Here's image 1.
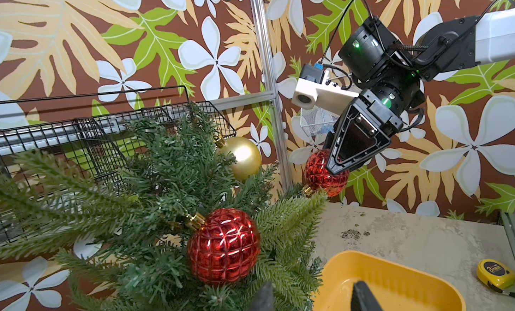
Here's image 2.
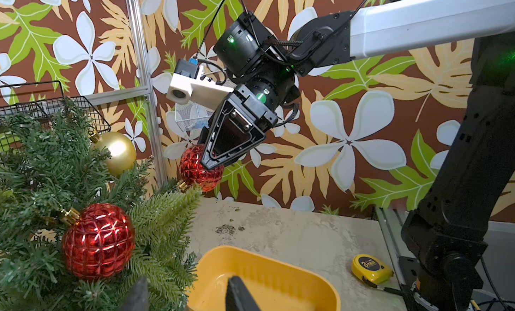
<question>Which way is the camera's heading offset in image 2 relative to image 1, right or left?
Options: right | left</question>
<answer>right</answer>
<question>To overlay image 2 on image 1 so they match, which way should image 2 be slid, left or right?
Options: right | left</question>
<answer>right</answer>
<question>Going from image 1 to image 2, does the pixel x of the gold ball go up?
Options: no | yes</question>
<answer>no</answer>
